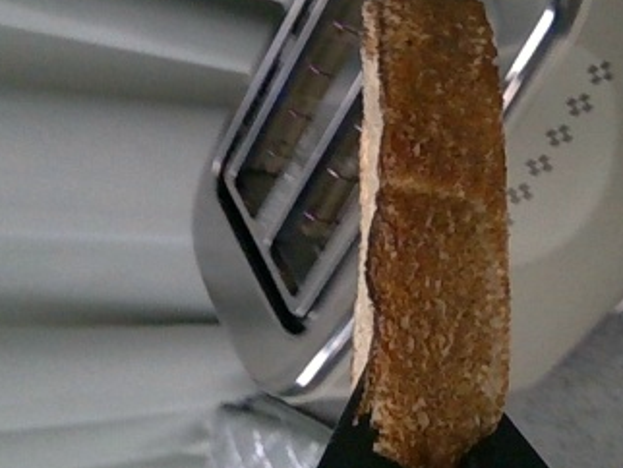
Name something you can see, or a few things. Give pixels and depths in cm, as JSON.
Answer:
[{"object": "bread slice", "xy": [436, 246], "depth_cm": 8.0}, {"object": "two-slot toaster", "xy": [618, 89], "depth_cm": 27.6}]

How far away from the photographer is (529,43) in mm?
252

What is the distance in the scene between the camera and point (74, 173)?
43.9 cm

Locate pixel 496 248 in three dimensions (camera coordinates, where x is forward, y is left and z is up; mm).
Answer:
(81, -19, -1)

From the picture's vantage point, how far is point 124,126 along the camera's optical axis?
0.448 metres

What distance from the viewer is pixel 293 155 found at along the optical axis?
35.9 cm

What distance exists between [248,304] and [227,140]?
91 mm

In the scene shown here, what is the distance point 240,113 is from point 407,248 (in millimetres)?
326

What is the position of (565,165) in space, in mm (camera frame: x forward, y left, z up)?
(291, -97, 26)

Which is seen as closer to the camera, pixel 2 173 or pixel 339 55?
pixel 339 55

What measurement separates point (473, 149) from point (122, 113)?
39.4cm

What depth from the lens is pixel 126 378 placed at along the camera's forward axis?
57.8 cm

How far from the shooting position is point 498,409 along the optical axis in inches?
3.16

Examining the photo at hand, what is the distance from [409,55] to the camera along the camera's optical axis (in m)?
0.086

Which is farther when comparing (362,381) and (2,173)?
(2,173)

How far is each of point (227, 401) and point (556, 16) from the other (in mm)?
485

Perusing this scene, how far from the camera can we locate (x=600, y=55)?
0.261 metres

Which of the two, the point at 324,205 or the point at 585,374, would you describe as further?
the point at 585,374
